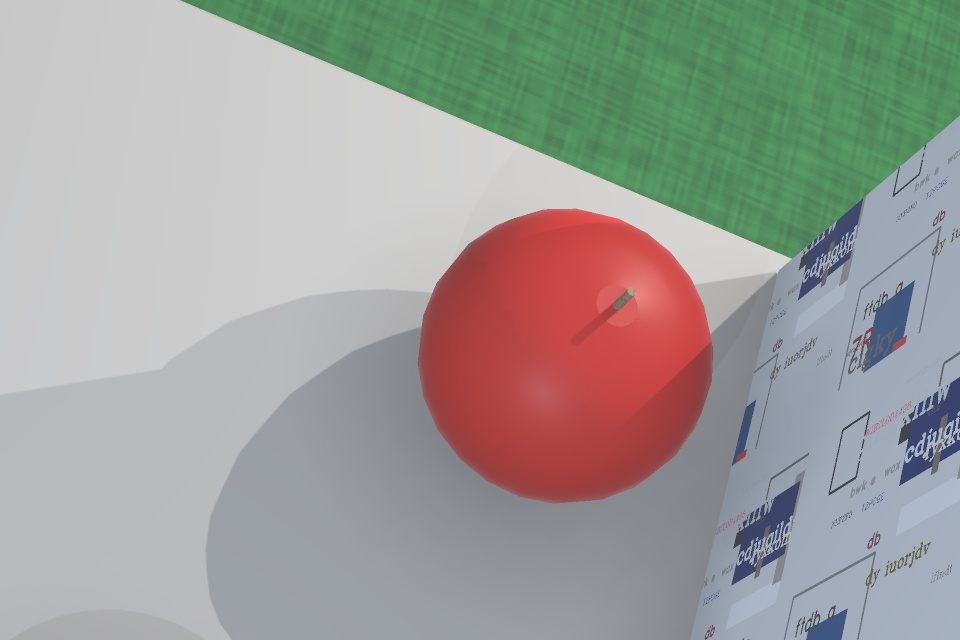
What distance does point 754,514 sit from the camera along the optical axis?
62.1cm

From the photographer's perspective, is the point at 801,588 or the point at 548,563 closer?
the point at 801,588

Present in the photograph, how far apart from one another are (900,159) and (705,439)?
920 mm

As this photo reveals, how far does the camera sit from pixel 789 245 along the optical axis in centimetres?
147.6

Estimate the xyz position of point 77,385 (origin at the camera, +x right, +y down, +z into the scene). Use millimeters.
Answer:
(-113, 18, 598)

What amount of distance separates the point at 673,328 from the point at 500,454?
5.8cm

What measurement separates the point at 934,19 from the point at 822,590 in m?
1.114

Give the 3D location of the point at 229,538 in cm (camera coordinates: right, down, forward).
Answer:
(-7.0, 6.1, 59.6)

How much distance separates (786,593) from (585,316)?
0.092 meters

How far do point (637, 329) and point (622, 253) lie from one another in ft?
0.076

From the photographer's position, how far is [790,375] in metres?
0.639

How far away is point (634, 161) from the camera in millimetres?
1459

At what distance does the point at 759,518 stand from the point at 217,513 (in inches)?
6.12

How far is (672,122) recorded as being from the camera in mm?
1481

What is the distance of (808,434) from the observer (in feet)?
1.986

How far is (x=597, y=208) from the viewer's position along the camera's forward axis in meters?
0.677

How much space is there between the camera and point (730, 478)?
0.654 meters

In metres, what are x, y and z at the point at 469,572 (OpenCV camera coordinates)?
(-0.003, 0.073, 0.616)

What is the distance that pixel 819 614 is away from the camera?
0.546 metres

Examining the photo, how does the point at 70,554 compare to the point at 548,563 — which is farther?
the point at 548,563
